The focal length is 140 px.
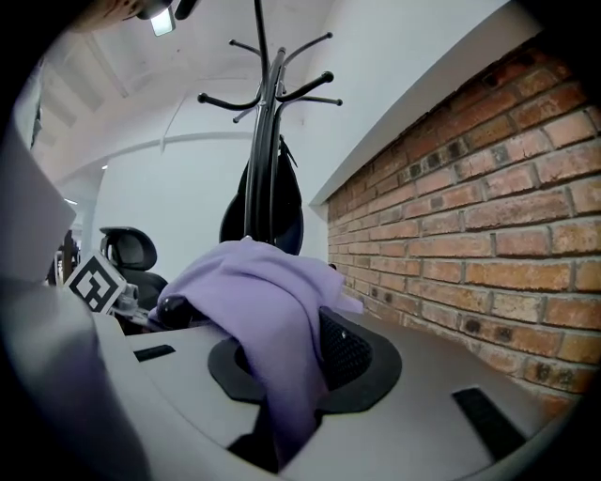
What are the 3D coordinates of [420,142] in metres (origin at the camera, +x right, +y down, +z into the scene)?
(0.341, -0.286, 0.297)

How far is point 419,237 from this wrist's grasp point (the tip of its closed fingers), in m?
0.411

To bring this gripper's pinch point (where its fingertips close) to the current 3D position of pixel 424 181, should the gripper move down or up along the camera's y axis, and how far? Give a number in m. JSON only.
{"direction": "up", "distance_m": 0.214}

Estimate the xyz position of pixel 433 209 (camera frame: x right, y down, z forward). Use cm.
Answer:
(33.9, -7.7, 29.2)

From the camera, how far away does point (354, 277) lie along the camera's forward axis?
0.665 m

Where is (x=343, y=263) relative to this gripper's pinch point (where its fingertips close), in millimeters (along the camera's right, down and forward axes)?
(229, 85, 679)

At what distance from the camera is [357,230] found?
65.8 centimetres

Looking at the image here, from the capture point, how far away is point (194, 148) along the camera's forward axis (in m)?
0.990

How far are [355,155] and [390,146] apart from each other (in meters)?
0.136

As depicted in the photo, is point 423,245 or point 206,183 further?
point 206,183

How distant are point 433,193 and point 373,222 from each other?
26.9 cm

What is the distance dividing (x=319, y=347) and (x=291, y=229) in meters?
0.172

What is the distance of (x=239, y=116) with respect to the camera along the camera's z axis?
12.57 inches

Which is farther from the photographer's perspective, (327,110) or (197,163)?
(197,163)

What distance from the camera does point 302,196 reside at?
3.418 feet

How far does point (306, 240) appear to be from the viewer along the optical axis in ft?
3.334

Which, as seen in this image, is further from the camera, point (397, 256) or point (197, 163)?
point (197, 163)

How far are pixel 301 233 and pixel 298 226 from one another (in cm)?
1.3

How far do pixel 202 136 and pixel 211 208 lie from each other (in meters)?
0.758

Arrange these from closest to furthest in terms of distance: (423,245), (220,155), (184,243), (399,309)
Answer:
(423,245) < (399,309) < (184,243) < (220,155)

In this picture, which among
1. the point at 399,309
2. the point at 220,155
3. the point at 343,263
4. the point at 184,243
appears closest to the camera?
the point at 399,309

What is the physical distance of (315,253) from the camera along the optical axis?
1.016m

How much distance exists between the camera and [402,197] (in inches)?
15.53

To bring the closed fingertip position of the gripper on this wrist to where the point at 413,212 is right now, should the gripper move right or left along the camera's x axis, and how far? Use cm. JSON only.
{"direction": "right", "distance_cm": 33.0}

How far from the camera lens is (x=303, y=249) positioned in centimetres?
100.8

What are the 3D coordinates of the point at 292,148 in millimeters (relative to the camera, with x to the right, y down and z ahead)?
(-105, -811, 1141)

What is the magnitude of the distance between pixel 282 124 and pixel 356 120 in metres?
1.120
